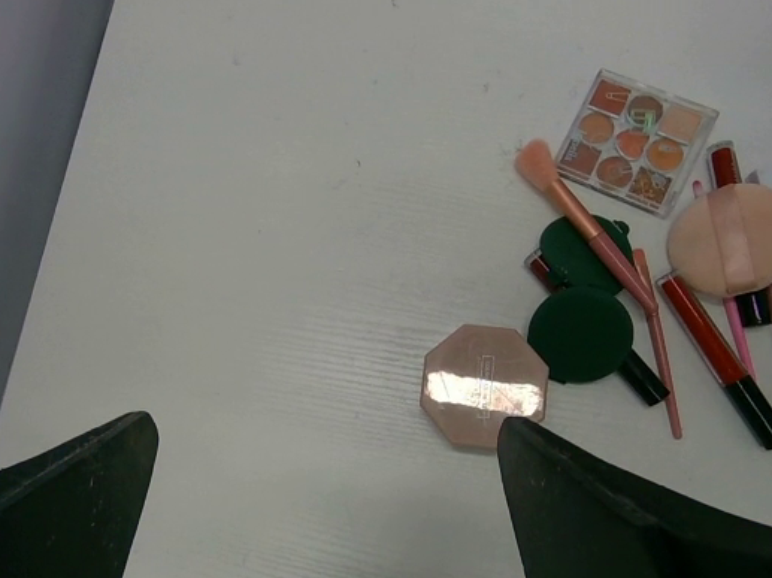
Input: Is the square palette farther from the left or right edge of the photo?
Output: Left.
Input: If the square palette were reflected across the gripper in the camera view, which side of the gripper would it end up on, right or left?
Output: Left.
